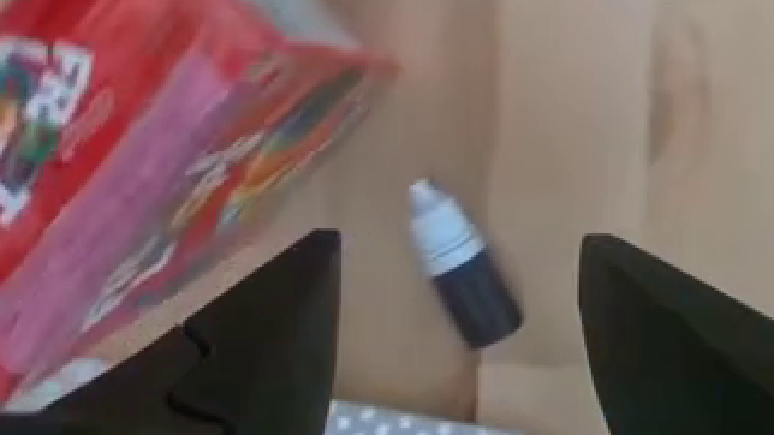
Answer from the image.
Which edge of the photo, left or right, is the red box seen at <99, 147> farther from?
Right.
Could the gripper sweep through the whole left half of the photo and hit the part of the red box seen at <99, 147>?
Yes.
